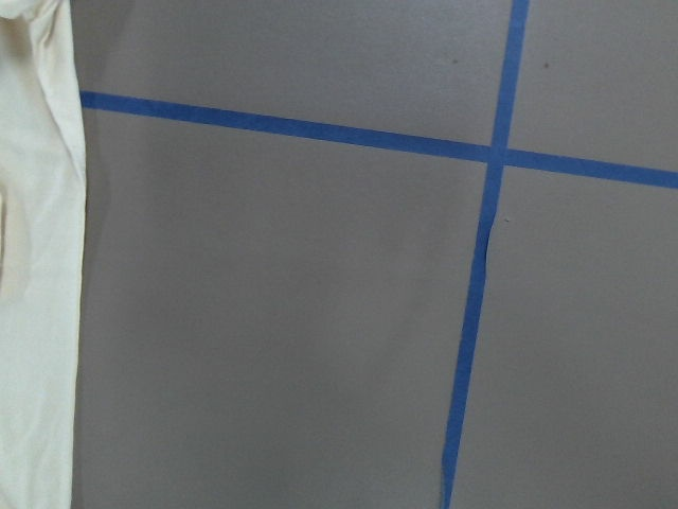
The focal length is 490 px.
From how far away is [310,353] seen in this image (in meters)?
0.30

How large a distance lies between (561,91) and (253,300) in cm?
22.6

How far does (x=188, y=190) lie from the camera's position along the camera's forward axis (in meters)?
0.30

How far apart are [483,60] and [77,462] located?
1.157 ft

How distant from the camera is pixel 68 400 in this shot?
11.97 inches

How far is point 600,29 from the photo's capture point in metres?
0.29

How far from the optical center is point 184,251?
0.30 metres

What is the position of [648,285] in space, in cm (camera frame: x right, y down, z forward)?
(19.0, 2.0, 30.1)

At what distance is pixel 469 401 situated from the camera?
0.30 meters

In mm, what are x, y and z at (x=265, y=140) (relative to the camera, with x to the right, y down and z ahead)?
(-45, -68, 297)

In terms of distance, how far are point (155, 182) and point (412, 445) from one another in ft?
0.75

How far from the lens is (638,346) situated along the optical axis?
0.30 meters

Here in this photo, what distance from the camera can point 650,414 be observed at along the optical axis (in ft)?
1.00

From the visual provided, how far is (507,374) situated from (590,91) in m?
0.18

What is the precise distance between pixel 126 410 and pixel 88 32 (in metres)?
0.23

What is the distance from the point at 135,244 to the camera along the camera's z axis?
0.30m

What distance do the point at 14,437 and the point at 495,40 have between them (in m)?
0.38

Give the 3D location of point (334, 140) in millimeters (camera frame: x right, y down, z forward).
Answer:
(-4, -68, 297)
